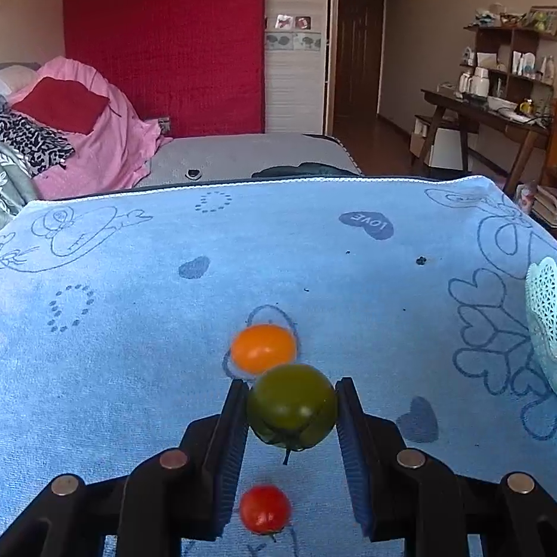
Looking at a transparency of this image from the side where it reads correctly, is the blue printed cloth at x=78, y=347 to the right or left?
left

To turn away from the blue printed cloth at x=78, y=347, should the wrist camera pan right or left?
right

